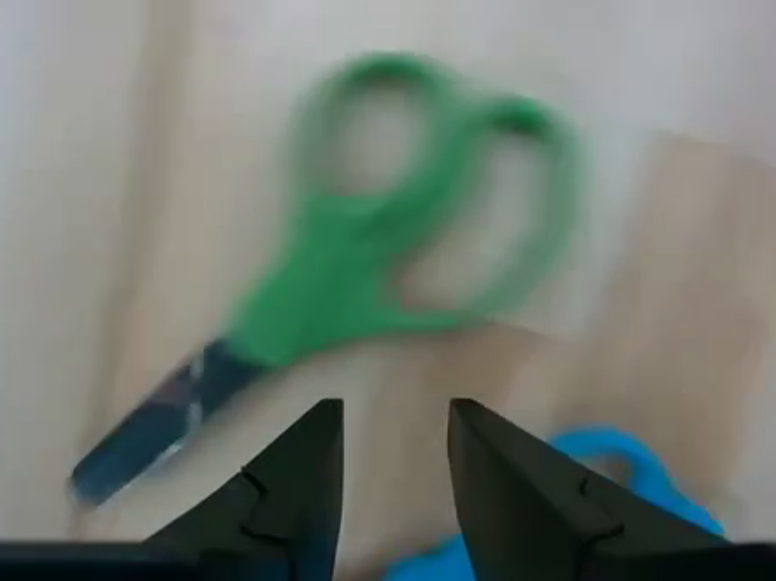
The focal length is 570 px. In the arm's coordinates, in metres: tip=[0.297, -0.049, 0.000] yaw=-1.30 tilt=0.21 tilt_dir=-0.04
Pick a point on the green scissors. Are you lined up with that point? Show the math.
Green scissors: pixel (362, 288)
Where the gripper would land: (390, 395)
Gap right in the picture ≈ -0.006 m
Gap up in the picture ≈ 0.023 m
Picture right, in the arm's axes = (cos(yaw), sin(yaw)) = (cos(-1.30), sin(-1.30)) = (0.267, -0.964)
Picture up, in the arm's axes = (-sin(yaw), cos(yaw)) = (0.964, 0.267)
Move = gap right × picture right + gap up × picture up = -0.006 × (0.267, -0.964) + 0.023 × (0.964, 0.267) = (0.021, 0.012) m
Goal = tip + move = (0.297, -0.049) + (0.021, 0.012) = (0.318, -0.037) m
Length of the move = √(0.021² + 0.012²) = 0.024 m
Lined up (within 0.02 m)? 0.024 ≥ 0.02, so no
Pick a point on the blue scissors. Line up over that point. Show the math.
Blue scissors: pixel (645, 471)
Where the gripper would land: (390, 395)
Gap right in the picture ≈ 0.056 m
Gap up in the picture ≈ -0.016 m
Picture right, in the arm's axes = (cos(yaw), sin(yaw)) = (cos(-1.30), sin(-1.30)) = (0.267, -0.964)
Picture up, in the arm's axes = (-sin(yaw), cos(yaw)) = (0.964, 0.267)
Move = gap right × picture right + gap up × picture up = 0.056 × (0.267, -0.964) + (-0.016) × (0.964, 0.267) = (0.000, -0.058) m
Goal = tip + move = (0.297, -0.049) + (0.000, -0.058) = (0.297, -0.107) m
Length of the move = √(0.000² + (-0.058)²) = 0.058 m
Lined up before the move (within 0.02 m)? 0.058 ≥ 0.02, so no
